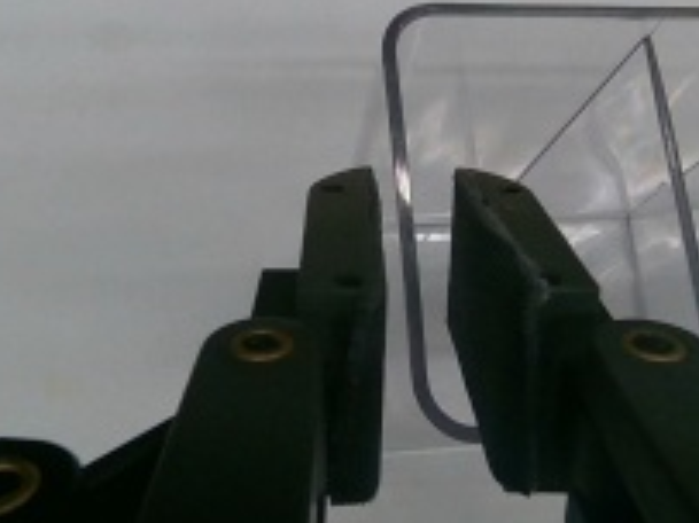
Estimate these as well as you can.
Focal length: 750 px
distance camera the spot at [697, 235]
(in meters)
0.217
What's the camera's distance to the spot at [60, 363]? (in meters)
0.191
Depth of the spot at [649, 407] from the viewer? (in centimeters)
6.7
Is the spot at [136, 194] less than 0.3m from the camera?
yes
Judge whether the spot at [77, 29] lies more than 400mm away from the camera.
no
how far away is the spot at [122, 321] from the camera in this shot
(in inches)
7.7
